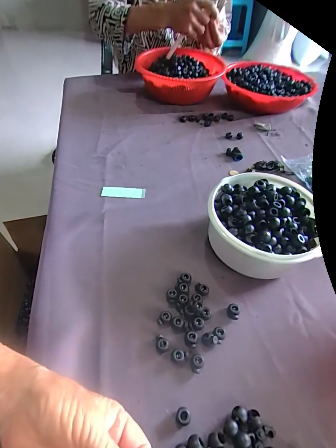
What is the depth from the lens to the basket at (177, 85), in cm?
71.0
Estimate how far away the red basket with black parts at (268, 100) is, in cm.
69.7
